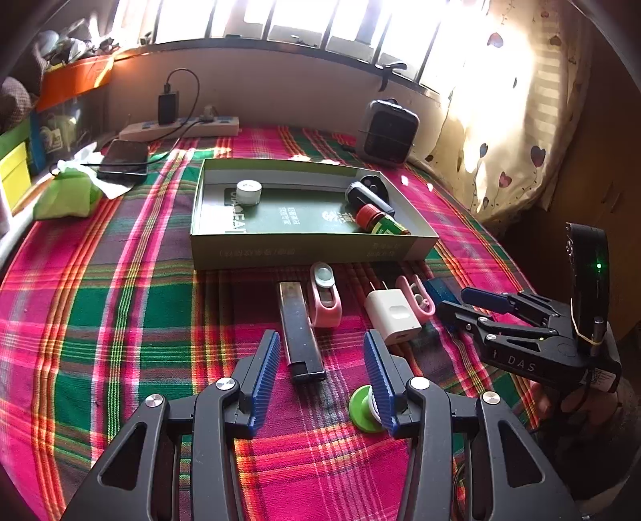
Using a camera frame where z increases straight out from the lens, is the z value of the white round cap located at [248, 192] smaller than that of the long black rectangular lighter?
no

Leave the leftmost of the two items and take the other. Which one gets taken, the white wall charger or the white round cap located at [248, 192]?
the white wall charger

